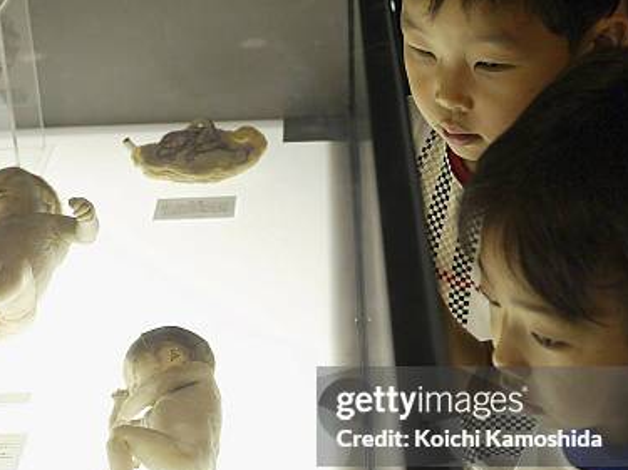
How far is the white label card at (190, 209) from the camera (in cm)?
193.0
